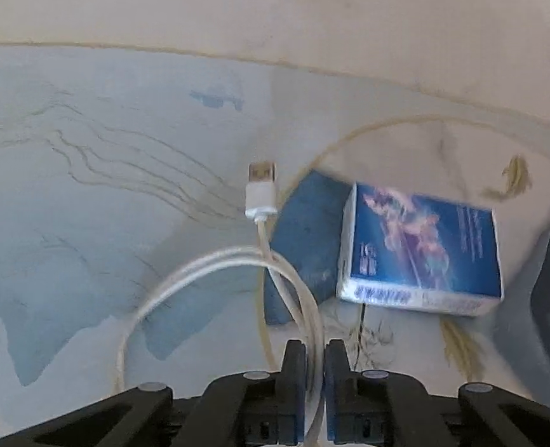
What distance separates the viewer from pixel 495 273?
0.20 meters

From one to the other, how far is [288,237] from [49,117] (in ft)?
0.55

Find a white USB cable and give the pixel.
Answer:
(261, 194)

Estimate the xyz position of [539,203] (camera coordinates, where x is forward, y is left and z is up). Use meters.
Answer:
(0.264, -0.164, 0.014)

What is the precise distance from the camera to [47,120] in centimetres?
26.7

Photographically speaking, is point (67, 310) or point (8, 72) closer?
point (67, 310)

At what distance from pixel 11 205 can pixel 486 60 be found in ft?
1.14

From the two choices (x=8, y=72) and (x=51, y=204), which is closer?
(x=51, y=204)

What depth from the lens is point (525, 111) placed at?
30.7 centimetres

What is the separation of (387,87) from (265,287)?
0.16 metres

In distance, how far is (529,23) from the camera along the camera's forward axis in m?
0.38

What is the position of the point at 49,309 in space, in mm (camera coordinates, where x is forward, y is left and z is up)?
(207, 108, -40)

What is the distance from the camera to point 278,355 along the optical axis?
20.6 centimetres

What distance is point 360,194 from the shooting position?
0.722 feet

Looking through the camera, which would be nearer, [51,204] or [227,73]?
[51,204]

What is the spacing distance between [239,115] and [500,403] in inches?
9.01

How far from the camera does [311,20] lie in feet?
1.10

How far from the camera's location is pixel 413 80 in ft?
1.01

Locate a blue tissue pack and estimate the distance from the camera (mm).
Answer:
(419, 260), 204 mm
